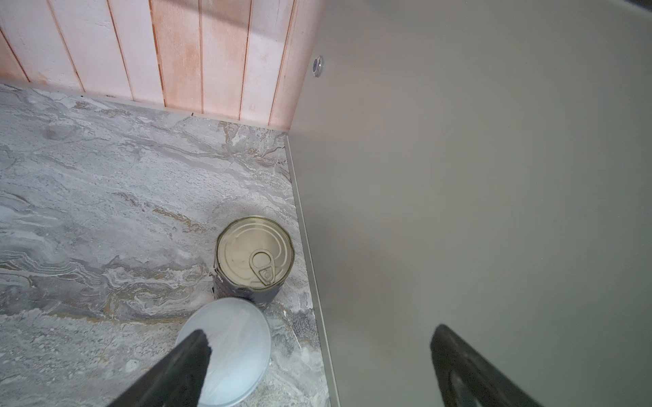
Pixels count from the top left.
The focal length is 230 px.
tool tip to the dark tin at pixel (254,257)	5.3 inches
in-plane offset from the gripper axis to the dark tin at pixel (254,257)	left: 2.3 inches; down: 1.8 inches
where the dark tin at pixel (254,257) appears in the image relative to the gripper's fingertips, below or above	above
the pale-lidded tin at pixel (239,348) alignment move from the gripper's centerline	left: 2.5 inches; down: 3.6 inches
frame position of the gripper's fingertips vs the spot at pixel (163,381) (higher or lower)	higher
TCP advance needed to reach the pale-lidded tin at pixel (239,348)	2.4 inches
